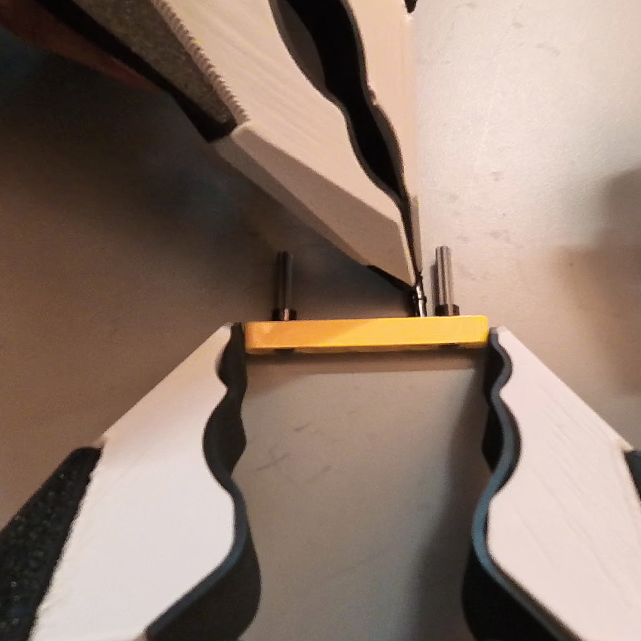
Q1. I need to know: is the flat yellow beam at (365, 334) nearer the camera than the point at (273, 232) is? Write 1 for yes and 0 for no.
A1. 1

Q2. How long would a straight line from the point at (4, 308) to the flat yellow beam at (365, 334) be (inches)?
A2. 4.4

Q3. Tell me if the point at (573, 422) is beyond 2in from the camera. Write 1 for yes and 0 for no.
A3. 1

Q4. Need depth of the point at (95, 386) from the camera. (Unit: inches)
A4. 6.2

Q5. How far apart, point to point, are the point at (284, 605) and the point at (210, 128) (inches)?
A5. 4.6

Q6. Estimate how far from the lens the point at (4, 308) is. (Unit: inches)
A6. 6.7

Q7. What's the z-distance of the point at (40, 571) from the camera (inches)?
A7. 2.8

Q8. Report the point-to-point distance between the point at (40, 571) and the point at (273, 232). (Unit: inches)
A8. 4.7

